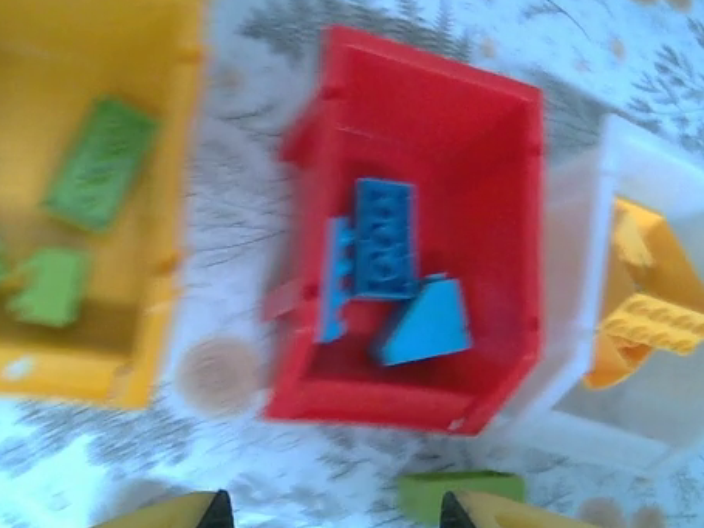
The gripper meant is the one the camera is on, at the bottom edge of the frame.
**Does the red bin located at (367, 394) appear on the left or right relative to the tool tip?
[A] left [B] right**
[B] right

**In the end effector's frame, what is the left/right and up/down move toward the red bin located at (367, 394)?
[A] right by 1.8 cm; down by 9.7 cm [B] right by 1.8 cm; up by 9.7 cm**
[A] right by 1.8 cm; down by 9.7 cm

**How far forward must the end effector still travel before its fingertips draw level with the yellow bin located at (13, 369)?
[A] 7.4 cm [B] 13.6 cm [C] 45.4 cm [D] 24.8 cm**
[B] 13.6 cm

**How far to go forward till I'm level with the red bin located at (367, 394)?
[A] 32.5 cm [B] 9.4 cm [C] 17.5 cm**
[C] 17.5 cm

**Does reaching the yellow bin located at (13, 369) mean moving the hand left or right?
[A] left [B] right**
[A] left

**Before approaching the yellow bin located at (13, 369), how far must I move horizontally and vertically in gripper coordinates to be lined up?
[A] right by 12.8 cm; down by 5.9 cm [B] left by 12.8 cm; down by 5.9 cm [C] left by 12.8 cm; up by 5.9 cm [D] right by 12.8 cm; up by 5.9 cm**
[B] left by 12.8 cm; down by 5.9 cm

